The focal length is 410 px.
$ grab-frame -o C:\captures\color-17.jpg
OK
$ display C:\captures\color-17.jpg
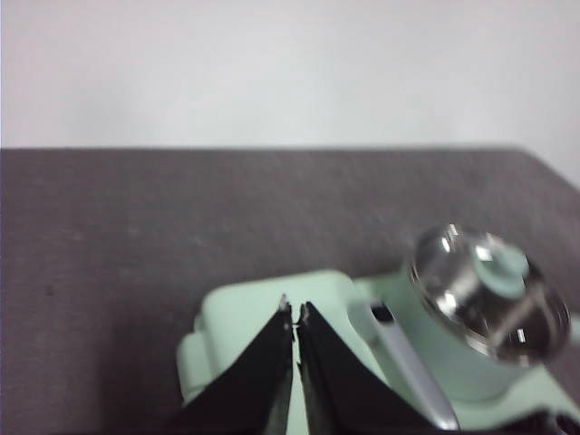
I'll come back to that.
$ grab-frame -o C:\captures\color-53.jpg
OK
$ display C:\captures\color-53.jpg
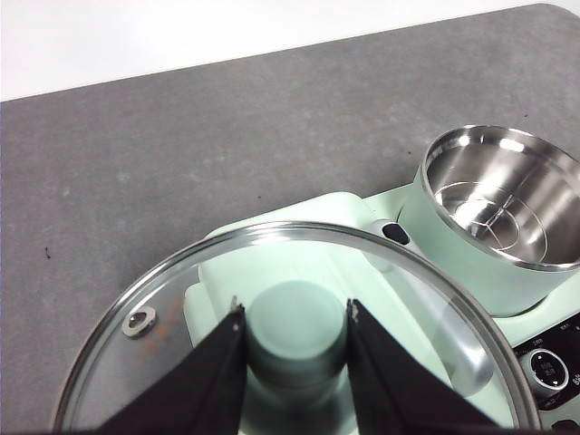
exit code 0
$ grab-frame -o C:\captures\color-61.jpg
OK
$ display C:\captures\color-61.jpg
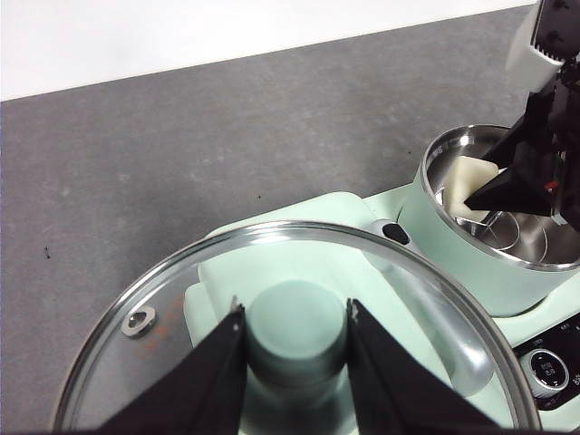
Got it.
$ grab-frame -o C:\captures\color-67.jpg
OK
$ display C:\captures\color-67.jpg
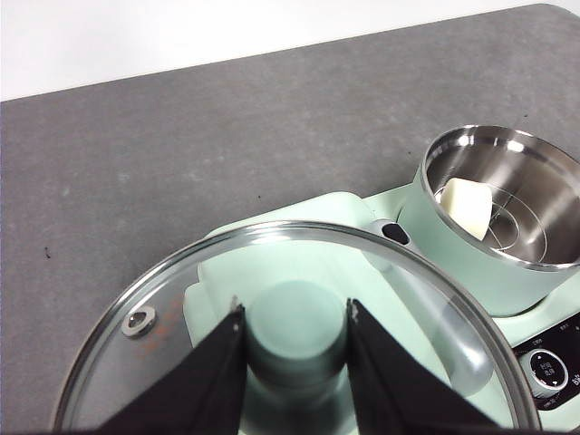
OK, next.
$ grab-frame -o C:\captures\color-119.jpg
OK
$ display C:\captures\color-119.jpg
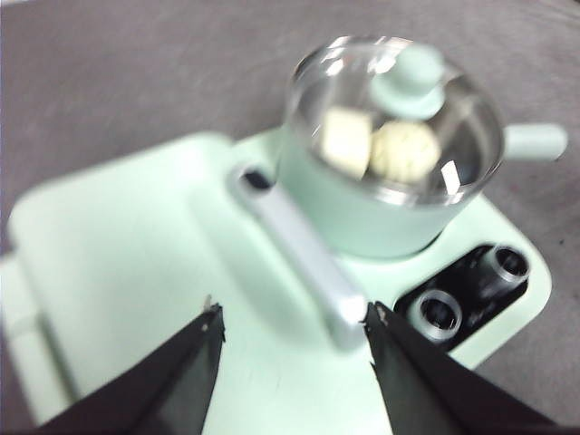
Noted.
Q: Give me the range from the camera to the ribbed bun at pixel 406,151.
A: 30.8 cm
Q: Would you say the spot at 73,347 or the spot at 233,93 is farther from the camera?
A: the spot at 233,93
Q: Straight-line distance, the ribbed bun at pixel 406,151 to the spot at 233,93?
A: 25.3 cm
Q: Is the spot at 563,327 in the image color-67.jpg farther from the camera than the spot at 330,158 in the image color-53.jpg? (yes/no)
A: no
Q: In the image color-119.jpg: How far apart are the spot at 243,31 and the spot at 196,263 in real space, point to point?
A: 39.5 cm
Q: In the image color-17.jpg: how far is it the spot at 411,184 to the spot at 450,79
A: 23.2 cm
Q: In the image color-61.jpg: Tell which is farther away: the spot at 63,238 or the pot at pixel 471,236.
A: the spot at 63,238
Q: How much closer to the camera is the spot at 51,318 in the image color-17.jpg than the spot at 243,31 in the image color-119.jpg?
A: 12.3 cm
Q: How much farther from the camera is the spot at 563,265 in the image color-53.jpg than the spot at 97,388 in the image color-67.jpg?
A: 15.9 cm
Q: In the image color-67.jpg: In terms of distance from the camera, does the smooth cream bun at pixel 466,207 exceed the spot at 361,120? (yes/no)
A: no
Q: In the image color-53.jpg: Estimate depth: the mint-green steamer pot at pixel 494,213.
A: 40.8 cm
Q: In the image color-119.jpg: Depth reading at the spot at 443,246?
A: 34.6 cm
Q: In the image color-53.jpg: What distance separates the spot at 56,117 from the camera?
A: 55.1 cm
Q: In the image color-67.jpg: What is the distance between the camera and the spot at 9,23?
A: 49.4 cm
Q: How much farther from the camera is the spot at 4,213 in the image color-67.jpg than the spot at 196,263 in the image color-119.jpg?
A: 18.5 cm
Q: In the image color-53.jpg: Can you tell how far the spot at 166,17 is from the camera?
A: 57.5 cm
